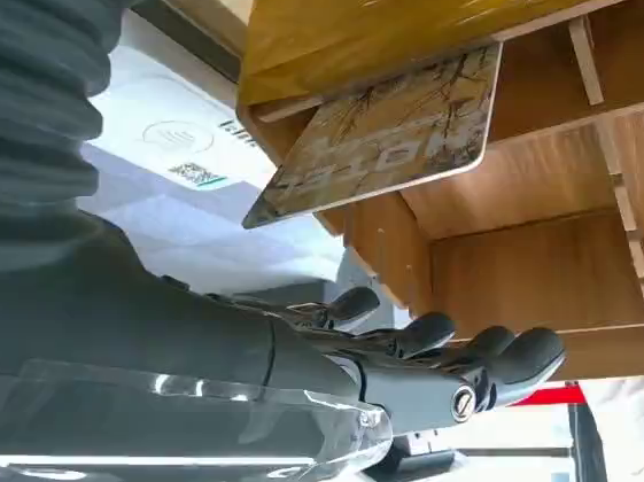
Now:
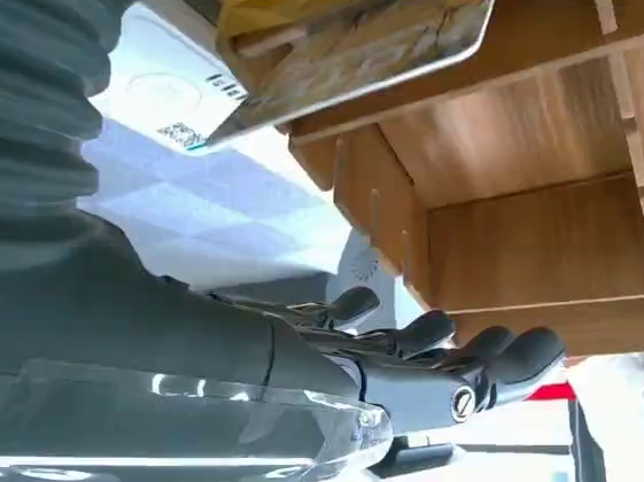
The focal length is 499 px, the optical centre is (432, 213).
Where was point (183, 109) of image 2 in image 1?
[195, 151]
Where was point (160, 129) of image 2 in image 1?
[172, 168]
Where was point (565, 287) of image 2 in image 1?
[561, 317]
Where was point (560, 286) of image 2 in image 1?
[557, 316]
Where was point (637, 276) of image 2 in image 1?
[628, 306]
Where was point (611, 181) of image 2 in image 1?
[602, 216]
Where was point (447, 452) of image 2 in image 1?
[448, 459]
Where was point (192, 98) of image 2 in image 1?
[204, 141]
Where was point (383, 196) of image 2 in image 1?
[389, 234]
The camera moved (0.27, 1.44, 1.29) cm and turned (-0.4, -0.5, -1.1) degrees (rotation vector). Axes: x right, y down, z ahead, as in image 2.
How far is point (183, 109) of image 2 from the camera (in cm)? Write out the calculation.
Match in image 1: (195, 151)
Lens distortion: small
With the camera's turn undone = (195, 151) rotated by (0.4, 0.5, 1.1) degrees = (201, 143)
Parallax in y = 143 - 109 = 34 px
Pixels from centre = 143 - 213 = -70 px
Depth = (focal length * move down - pixels from centre * move ahead) / parallax = (499 * 1.44 - (-70) * 1.29) / 34 = (718.56 - (-90.3)) / 34 = 808.86 / 34 = 23.8 cm
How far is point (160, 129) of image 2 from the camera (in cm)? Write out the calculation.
Match in image 1: (172, 168)
Lens distortion: small
With the camera's turn undone = (172, 168) rotated by (0.4, 0.5, 1.1) degrees = (178, 160)
Parallax in y = 160 - 129 = 31 px
Pixels from centre = 160 - 213 = -53 px
Depth = (focal length * move down - pixels from centre * move ahead) / parallax = (499 * 1.44 - (-53) * 1.29) / 31 = (718.56 - (-68.37)) / 31 = 786.93 / 31 = 25.4 cm
